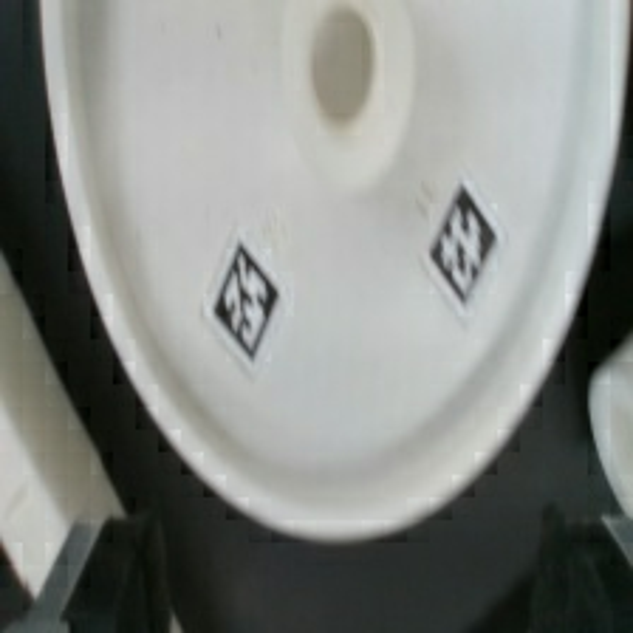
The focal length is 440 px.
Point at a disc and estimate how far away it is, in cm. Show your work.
Position in the image: (337, 252)
Edge pixels: (89, 269), (586, 269)
Size in the image = 586 − 89 = 497 px
Real size ≈ 18.7 cm
Distance from the camera = focal length × real size / size in the image = 440 × 18.7 / 497 = 16.6 cm
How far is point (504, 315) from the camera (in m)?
0.185
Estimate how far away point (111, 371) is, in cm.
18.5
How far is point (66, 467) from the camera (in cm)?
17.1
